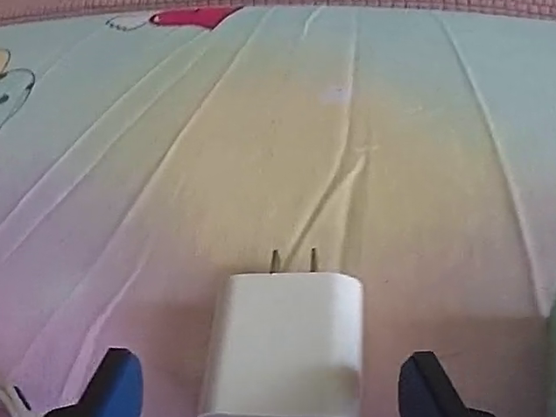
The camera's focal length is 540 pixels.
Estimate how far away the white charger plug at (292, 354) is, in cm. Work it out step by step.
Real size: about 4.1 cm
Edge pixels: (208, 352), (362, 356)
Apparent size = sqrt((362 - 208)^2 + (356 - 352)^2) = 154 px
Distance = focal length * real size / apparent size = 540 * 4.1 / 154 = 14.4 cm
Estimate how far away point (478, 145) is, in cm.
19.0
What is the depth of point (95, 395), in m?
0.100
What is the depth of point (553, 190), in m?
0.172
